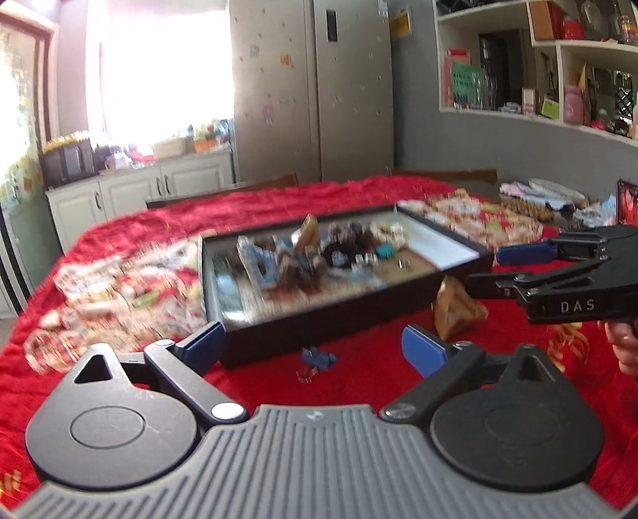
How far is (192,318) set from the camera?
0.955ft

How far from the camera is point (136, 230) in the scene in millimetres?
518

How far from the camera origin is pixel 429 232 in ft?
1.38

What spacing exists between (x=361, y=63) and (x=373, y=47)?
0.14 meters

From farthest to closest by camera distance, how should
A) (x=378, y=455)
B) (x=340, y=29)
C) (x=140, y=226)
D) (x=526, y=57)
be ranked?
1. (x=526, y=57)
2. (x=340, y=29)
3. (x=140, y=226)
4. (x=378, y=455)

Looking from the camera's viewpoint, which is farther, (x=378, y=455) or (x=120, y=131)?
(x=120, y=131)

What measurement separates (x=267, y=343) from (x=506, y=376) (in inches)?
7.66

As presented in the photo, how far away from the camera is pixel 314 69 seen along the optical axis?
135.1 cm

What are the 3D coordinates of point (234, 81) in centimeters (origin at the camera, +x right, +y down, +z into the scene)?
(-40.1, -85.2, 125.9)

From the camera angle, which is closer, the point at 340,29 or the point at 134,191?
the point at 340,29

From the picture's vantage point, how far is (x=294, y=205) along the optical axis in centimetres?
61.2

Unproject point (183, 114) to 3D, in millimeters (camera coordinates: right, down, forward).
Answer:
(-999, -1054, 1916)

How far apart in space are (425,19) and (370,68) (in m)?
0.46

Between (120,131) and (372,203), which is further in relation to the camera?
(120,131)

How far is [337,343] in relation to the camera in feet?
0.84

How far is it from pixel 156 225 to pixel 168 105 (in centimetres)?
186.6

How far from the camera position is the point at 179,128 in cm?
194.4

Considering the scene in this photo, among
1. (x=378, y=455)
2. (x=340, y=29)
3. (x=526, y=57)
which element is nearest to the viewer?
(x=378, y=455)

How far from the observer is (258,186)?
84.9cm

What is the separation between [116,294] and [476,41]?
1.90m

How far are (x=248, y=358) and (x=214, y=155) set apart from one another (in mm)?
1735

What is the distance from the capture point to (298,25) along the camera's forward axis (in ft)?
4.00

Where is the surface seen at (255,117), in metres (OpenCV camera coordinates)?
(-0.304, -0.689, 1.371)
